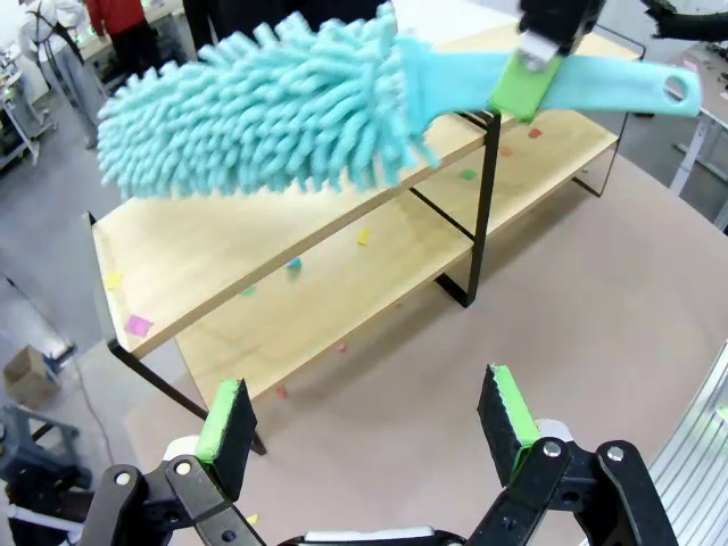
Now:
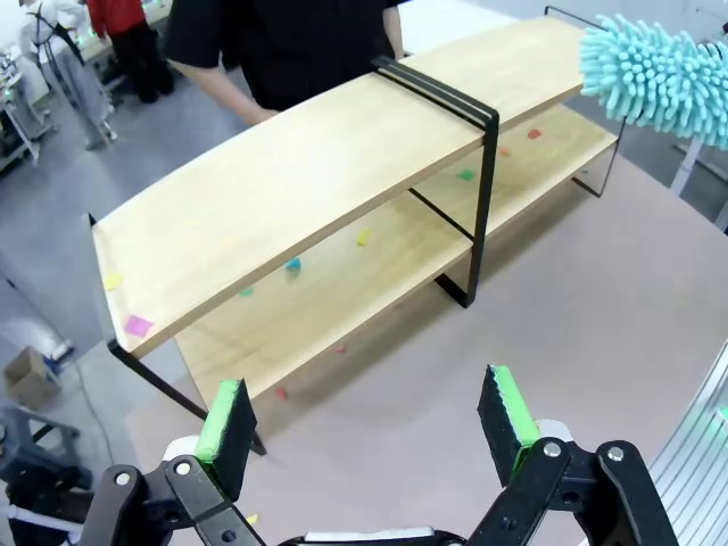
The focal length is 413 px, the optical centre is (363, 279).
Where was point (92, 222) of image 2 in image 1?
[92, 221]
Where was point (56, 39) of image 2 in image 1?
[55, 37]
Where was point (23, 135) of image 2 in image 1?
[22, 134]
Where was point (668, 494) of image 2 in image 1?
[667, 494]
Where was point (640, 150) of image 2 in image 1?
[641, 150]
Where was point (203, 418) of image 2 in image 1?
[203, 417]
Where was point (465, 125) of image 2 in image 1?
[467, 124]
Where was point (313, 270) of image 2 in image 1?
[314, 270]
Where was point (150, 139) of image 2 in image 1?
hidden
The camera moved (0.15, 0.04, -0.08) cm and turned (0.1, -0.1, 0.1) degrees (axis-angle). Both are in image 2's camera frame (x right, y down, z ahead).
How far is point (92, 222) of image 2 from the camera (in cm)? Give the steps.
In image 1: (92, 221)
Lens distortion: too large to triangulate
Depth ≈ 39.2 cm
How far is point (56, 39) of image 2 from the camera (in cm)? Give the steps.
In image 1: (55, 37)
Lens distortion: too large to triangulate
Depth ≈ 214.9 cm
